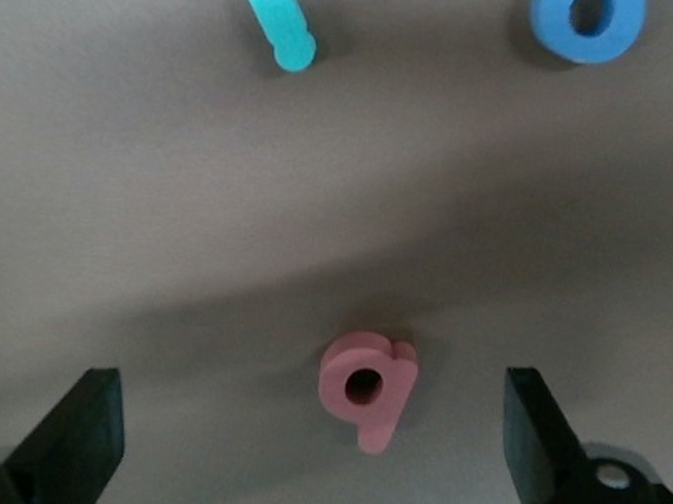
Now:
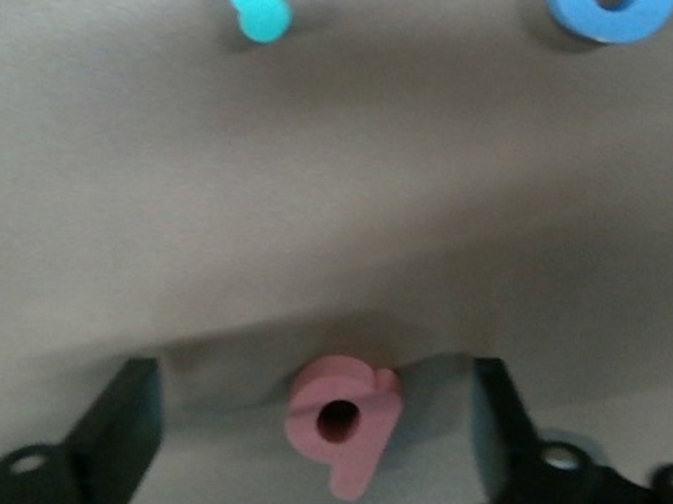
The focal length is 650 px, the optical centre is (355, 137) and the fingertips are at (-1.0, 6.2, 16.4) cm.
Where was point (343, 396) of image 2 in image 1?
[367, 366]
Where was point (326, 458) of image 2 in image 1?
[353, 417]
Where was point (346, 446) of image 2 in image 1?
[370, 407]
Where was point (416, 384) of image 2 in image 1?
[429, 352]
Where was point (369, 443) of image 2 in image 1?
[391, 404]
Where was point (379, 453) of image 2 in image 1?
[399, 412]
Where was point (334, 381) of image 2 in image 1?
[358, 352]
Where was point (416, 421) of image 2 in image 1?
[430, 384]
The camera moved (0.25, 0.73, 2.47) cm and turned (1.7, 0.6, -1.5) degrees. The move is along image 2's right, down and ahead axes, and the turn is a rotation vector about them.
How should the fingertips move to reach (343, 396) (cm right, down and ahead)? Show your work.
In image 1: (367, 366)
Lens distortion: small
Corrected for the turn = (367, 366) rotated by (-1.7, -0.6, 1.5) degrees = (354, 388)
Disparity in x = 354 - 343 = 11 px
Pixels from centre = 354 - 355 = -1 px
Depth = (focal length × move right - pixels from centre × move ahead) / disparity = (650 × 0.25 - (-1) × 2.47) / 11 = (162.5 - (-2.47)) / 11 = 164.97 / 11 = 15.0 cm
Right of the camera = (x - centre x) × depth / focal length = (343 - 355) × 15.0 / 650 = -0.3 cm
Down from the camera = (y - centre y) × depth / focal length = (396 - 137) × 15.0 / 650 = 6.0 cm
Offset = (right, down, depth) - fingertips = (-0.3, 6.0, 15.0) - (-1.0, 6.2, 16.4) = (0.7, -0.2, -1.4) cm
Between the fingers? yes
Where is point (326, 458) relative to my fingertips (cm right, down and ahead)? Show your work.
In image 1: (353, 417)
Lens distortion: small
Corrected for the turn = (353, 417) rotated by (-1.7, -0.6, 1.5) degrees = (338, 440)
Disparity in y = 440 - 458 = -18 px
Pixels from centre = 440 - 137 = 303 px
Depth = (focal length × move down - pixels from centre × move ahead) / disparity = (650 × 0.73 - 303 × 2.47) / (-18) = (474.5 - 748.41) / (-18) = -273.91 / (-18) = 15.2 cm
Right of the camera = (x - centre x) × depth / focal length = (326 - 355) × 15.2 / 650 = -0.7 cm
Down from the camera = (y - centre y) × depth / focal length = (458 - 137) × 15.2 / 650 = 7.5 cm
Offset = (right, down, depth) - fingertips = (-0.7, 7.5, 15.2) - (-1.0, 6.2, 16.4) = (0.3, 1.3, -1.2) cm
Between the fingers? maybe
